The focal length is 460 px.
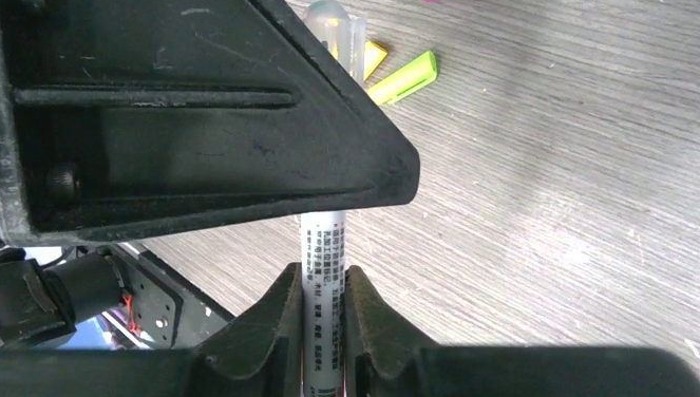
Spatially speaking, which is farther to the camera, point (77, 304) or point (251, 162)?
point (77, 304)

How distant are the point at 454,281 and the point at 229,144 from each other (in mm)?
211

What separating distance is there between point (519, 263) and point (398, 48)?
137mm

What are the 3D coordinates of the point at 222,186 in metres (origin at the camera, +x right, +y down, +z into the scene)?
(-0.027, -0.003, 0.095)

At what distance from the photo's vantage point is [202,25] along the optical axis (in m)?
0.09

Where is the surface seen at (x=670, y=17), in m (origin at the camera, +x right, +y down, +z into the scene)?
(0.132, -0.074, 0.195)

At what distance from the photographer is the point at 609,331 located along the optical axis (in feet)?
0.77

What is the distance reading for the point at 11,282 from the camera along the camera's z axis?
0.37 metres

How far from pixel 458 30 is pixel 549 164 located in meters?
0.08

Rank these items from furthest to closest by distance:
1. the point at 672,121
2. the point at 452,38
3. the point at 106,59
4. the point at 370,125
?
the point at 452,38 → the point at 672,121 → the point at 370,125 → the point at 106,59

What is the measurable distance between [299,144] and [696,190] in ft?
0.63

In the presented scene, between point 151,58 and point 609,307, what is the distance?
9.45 inches

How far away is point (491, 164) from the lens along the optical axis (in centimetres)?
24.8

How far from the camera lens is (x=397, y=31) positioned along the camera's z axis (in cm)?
25.7

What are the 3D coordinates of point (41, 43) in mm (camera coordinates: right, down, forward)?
(-52, -26, 75)

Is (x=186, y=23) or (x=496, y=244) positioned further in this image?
(x=496, y=244)

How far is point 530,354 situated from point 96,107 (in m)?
0.08

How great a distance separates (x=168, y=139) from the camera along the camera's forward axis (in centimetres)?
8.9

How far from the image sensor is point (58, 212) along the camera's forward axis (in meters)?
0.08

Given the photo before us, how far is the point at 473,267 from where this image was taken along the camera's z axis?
0.27 meters

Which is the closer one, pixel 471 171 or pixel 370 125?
pixel 370 125

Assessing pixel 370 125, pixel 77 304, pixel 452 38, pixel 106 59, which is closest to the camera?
pixel 106 59

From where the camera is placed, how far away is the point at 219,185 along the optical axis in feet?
0.31
